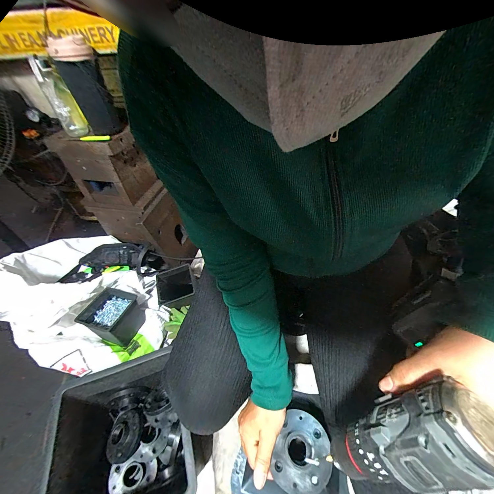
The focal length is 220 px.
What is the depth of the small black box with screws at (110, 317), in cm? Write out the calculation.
Edge pixels: (90, 302), (137, 333)
Physical size ~ 17.7 cm
Size in the image = sqrt((137 - 90)**2 + (333 - 302)**2) = 56 px
Distance from the camera = focal length * physical size / size in the image = 220 * 17.7 / 56 = 69.5 cm
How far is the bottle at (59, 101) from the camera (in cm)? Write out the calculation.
Edge pixels: (36, 56), (82, 137)
Physical size ~ 25.9 cm
Size in the image = sqrt((82 - 36)**2 + (137 - 56)**2) = 93 px
Distance from the camera = focal length * physical size / size in the image = 220 * 25.9 / 93 = 61.3 cm
